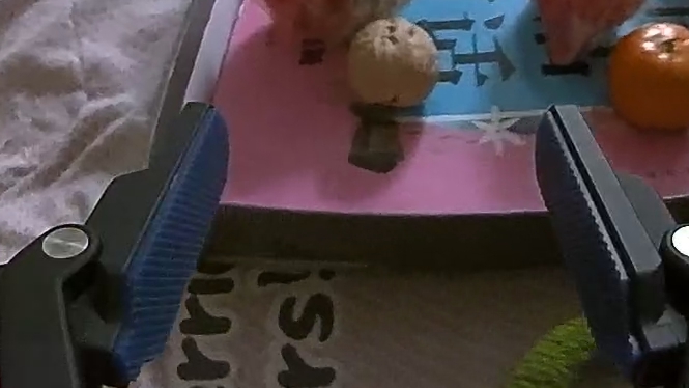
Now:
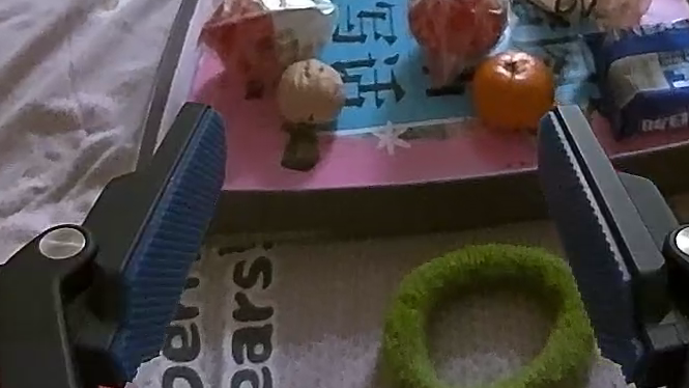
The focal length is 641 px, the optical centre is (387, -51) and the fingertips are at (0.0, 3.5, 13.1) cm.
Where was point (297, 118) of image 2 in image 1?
[375, 97]
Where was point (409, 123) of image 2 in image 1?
[522, 111]
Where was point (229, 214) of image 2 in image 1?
[269, 229]
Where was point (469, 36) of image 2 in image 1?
out of view
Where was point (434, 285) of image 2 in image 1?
[578, 359]
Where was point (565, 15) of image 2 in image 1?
out of view
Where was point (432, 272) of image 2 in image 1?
[574, 340]
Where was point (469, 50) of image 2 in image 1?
[611, 17]
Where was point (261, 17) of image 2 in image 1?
out of view
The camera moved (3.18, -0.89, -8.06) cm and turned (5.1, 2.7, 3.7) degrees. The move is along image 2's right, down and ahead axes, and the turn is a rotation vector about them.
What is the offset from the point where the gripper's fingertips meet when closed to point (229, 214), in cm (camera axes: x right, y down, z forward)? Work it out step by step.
In image 1: (269, 229)
Lens distortion: noticeable, but triangulation still works here
Without the rotation = (269, 229) rotated by (-5.1, -2.7, -3.7) degrees = (253, 312)
Shift in y = 312 − 214 = 98 px
Pixels from centre = 312 − (-51) = 363 px
Depth = (focal length × move down − pixels from centre × move ahead) / shift = (641 × (-0.89) − 363 × (-8.06)) / 98 = (-570.49 − (-2925.78)) / 98 = 2355.29 / 98 = 24.0 cm
Right of the camera ≈ -6.5 cm
Down from the camera ≈ 10.8 cm
Offset = (right, down, depth) − fingertips = (-6.5, 10.8, 24.0) − (0.0, 3.5, 13.1) = (-6.5, 7.3, 10.9) cm
Between the fingers? no
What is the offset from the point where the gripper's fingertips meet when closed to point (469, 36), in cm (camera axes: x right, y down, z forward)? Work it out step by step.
In image 1: out of view, so can't triangulate
Depth ≈ 29.6 cm
Right of the camera = (x − centre x) × depth / focal length = (469 − 387) × 29.6 / 641 = 3.8 cm
Down from the camera = (y − centre y) × depth / focal length = (36 − (-51)) × 29.6 / 641 = 4.0 cm
Offset = (right, down, depth) − fingertips = (3.8, 4.0, 29.6) − (0.0, 3.5, 13.1) = (3.8, 0.5, 16.5) cm
Between the fingers? no
